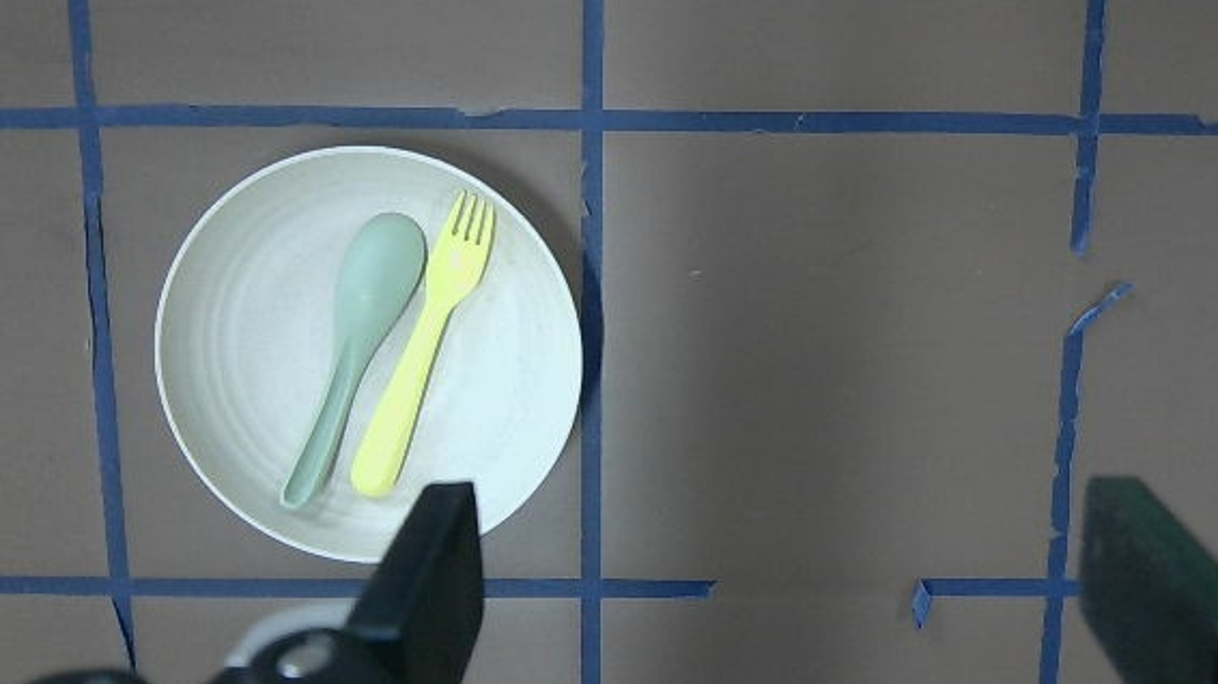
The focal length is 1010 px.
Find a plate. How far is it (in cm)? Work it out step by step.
Position in the image: (246, 308)
Edges: (165, 404), (568, 296)
Apparent size = sqrt((568 - 165)**2 + (404 - 296)**2) = 417 px
True size ~ 20.2 cm
Distance = focal length * true size / apparent size = 1010 * 20.2 / 417 = 48.9 cm
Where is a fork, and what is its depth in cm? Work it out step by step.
Position in the image: (461, 250)
Edges: (361, 491), (483, 199)
Apparent size = sqrt((483 - 361)**2 + (491 - 199)**2) = 316 px
True size ~ 15.5 cm
Distance = focal length * true size / apparent size = 1010 * 15.5 / 316 = 49.5 cm
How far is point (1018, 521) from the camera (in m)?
0.511
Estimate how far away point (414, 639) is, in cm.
11.4
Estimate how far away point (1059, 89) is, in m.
0.478
